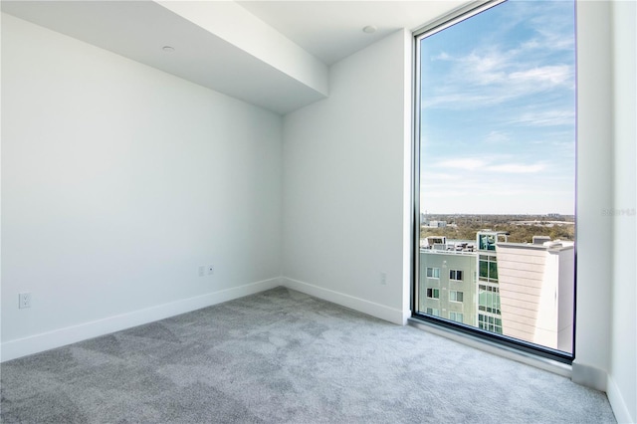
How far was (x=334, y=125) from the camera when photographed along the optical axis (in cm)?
326

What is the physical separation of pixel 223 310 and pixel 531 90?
3.49 metres

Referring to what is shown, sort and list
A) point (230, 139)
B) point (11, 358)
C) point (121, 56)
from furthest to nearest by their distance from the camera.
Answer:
point (230, 139) > point (121, 56) > point (11, 358)

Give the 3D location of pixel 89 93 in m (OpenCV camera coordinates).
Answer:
(-1.99, -1.03, 2.32)

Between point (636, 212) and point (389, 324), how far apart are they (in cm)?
192

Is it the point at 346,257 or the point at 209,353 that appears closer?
the point at 209,353

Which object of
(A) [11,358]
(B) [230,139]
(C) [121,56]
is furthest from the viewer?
(B) [230,139]

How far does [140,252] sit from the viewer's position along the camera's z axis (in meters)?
2.63

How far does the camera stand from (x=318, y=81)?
319 centimetres

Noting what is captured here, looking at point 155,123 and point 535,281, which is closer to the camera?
point 535,281

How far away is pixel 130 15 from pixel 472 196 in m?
3.09

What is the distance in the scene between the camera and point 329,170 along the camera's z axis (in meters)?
3.32

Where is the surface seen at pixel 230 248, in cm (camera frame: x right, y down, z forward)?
(-111, 46, 337)

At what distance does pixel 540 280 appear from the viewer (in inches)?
81.0

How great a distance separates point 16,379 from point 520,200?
3771mm

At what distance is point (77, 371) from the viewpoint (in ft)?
6.01

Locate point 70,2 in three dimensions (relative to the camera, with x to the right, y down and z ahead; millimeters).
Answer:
(-1713, -1445, 1849)

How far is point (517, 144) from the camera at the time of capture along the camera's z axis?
7.06 feet

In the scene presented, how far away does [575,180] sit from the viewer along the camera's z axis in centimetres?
184

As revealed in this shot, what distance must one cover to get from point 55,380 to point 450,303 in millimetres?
3067

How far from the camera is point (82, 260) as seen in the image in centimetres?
229

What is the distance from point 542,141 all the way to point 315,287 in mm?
2706
